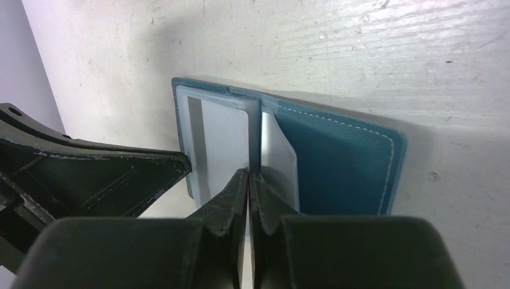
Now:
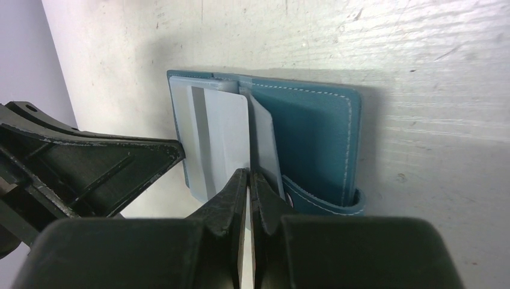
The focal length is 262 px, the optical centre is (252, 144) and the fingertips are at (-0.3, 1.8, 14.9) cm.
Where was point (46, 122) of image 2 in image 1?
[36, 130]
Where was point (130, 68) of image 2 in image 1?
[122, 67]
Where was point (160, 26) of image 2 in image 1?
[156, 22]
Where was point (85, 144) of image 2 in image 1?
[86, 158]
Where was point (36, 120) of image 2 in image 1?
[25, 127]
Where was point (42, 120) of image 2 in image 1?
[31, 127]
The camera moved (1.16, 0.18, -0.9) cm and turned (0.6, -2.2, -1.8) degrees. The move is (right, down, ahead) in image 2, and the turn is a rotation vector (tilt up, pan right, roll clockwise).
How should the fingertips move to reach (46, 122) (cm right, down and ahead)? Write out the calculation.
In image 1: (36, 130)
Lens distortion: small
With the camera's turn undone = (36, 130) rotated by (-0.6, 2.2, 1.8) degrees = (53, 127)
Disparity in x = 53 - 46 = 7 px, too small to triangulate
Estimated depth ≈ 18.0 cm
Right of the camera ≈ -14.4 cm
Down from the camera ≈ -1.5 cm
From the fingertips = (right, down, depth) - fingertips = (-14.4, -1.5, 18.0) - (-0.3, 1.8, 14.9) = (-14.1, -3.3, 3.1) cm
Between the fingers? no
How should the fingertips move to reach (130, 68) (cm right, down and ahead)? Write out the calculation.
In image 1: (122, 67)
Lens distortion: small
With the camera's turn undone = (122, 67) rotated by (-0.6, 2.2, 1.8) degrees = (137, 68)
Disparity in x = 137 - 130 = 7 px, too small to triangulate
Estimated depth ≈ 27.3 cm
Right of the camera ≈ -12.9 cm
Down from the camera ≈ -8.0 cm
From the fingertips = (right, down, depth) - fingertips = (-12.9, -8.0, 27.3) - (-0.3, 1.8, 14.9) = (-12.6, -9.8, 12.4) cm
Between the fingers? no
